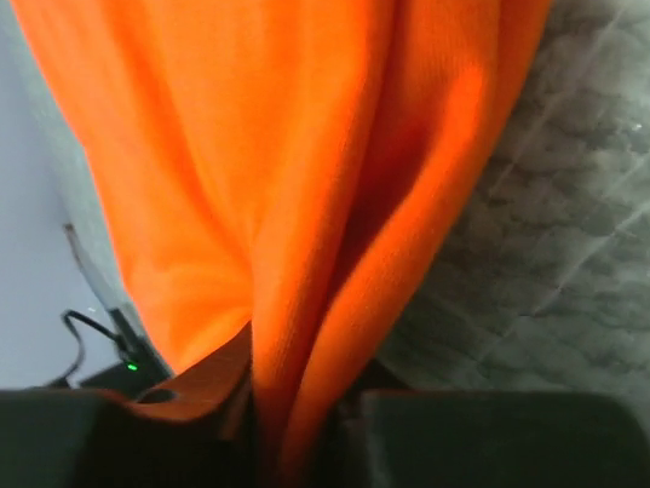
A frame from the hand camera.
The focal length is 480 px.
**Tell me the distance between the camera and pixel (529, 40). Reply in plain English.**
Pixel (529, 40) has a depth from the camera of 68 mm.

**Please compute the straight-line distance between pixel (59, 124) and pixel (584, 139). Reply in plain English.**
The distance from pixel (59, 124) to pixel (584, 139) is 446 mm.

**Is pixel (345, 177) nearer to the point the photo was taken from than pixel (59, 124)?**
yes

**Which one is less deep in the scene, pixel (272, 90) or pixel (564, 277)? Reply in plain English.**
Between pixel (272, 90) and pixel (564, 277), the one more in the foreground is pixel (564, 277).

**Camera-to-pixel (350, 22) range? Reply in plain English.**
The distance between the lens and pixel (350, 22) is 75 mm.

**Depth estimate for pixel (584, 139), please. Reply in plain English.**
Pixel (584, 139) sits 69 mm from the camera.

**What's the 3D distance pixel (529, 40) to pixel (272, 90)? Reply in plain English.**
The Euclidean distance from pixel (529, 40) to pixel (272, 90) measures 56 mm.

